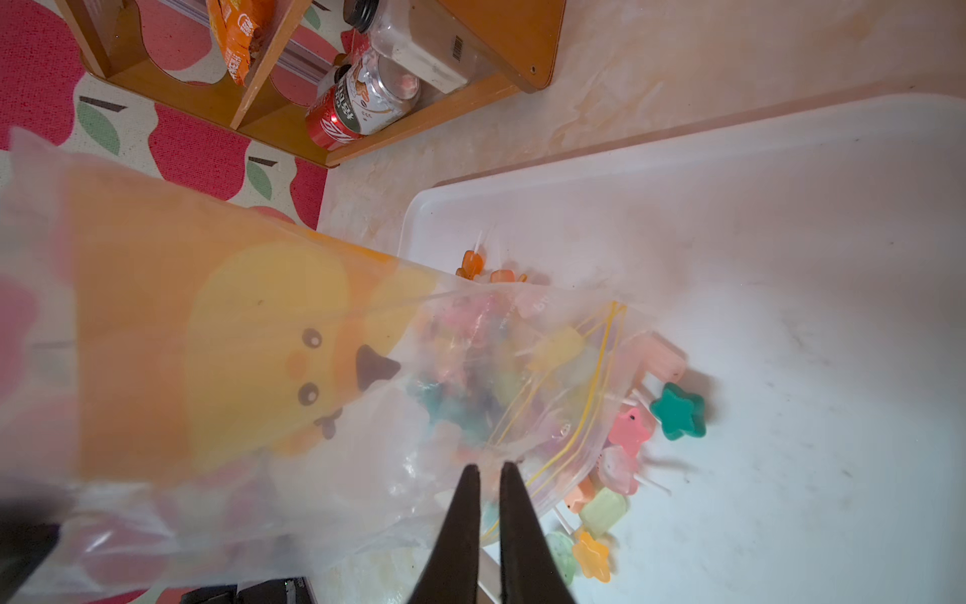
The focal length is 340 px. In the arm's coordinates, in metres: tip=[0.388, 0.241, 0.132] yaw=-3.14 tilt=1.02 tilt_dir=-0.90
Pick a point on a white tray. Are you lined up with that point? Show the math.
White tray: at (783, 231)
Spot straight below the gripper: (645, 444)
Offset right in the picture ~ 0.068 m
Offset up in the picture ~ 0.088 m
Picture right, in the arm's axes = (cos(yaw), sin(yaw)) = (cos(-3.14), sin(-3.14)) = (-1.000, -0.002)
Picture up, in the arm's axes = (-sin(yaw), cos(yaw)) = (0.002, -1.000)
Move = offset right * picture right + offset up * picture up = 0.068 * (-1.000, -0.002) + 0.088 * (0.002, -1.000) = (-0.068, -0.088) m
New position = tip + move = (0.388, 0.241) + (-0.068, -0.088) = (0.320, 0.153) m
Length of the move = sqrt((-0.068)**2 + (-0.088)**2) = 0.111 m
Lined up (within 0.02 m)? 0.111 >= 0.02, so no
